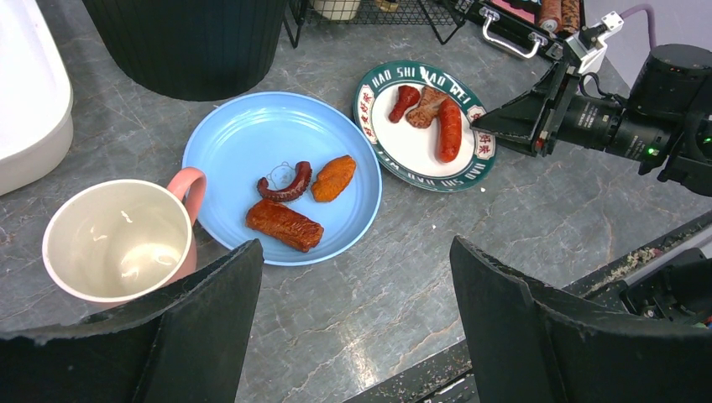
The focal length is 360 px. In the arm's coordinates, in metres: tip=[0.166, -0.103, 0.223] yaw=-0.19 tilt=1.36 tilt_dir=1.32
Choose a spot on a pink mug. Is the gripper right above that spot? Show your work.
Pink mug: pixel (117, 243)
Where the gripper would land: (291, 325)
Error right in the image ≈ -0.145 m
Error up in the image ≈ 0.048 m
Image right, in the arm's axes = (cos(yaw), sin(yaw)) = (cos(-0.19), sin(-0.19)) = (0.982, -0.189)
Image up, in the arm's axes = (-sin(yaw), cos(yaw)) = (0.189, 0.982)
Move = error right × image right + error up × image up = -0.145 × (0.982, -0.189) + 0.048 × (0.189, 0.982) = (-0.133, 0.075) m
New position = tip + move = (0.166, -0.103) + (-0.133, 0.075) = (0.033, -0.028) m
Length of the move = √((-0.133)² + 0.075²) = 0.153 m
Lined up (within 0.02 m)? 0.153 ≥ 0.02, so no
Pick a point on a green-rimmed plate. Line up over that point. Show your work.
Green-rimmed plate: pixel (395, 75)
Where the gripper would land: (291, 325)
Error right in the image ≈ 0.109 m
Error up in the image ≈ 0.325 m
Image right, in the arm's axes = (cos(yaw), sin(yaw)) = (cos(-0.19), sin(-0.19)) = (0.982, -0.189)
Image up, in the arm's axes = (-sin(yaw), cos(yaw)) = (0.189, 0.982)
Move = error right × image right + error up × image up = 0.109 × (0.982, -0.189) + 0.325 × (0.189, 0.982) = (0.168, 0.299) m
New position = tip + move = (0.166, -0.103) + (0.168, 0.299) = (0.334, 0.196) m
Length of the move = √(0.168² + 0.299²) = 0.343 m
Lined up already (within 0.02 m)? 0.343 ≥ 0.02, so no
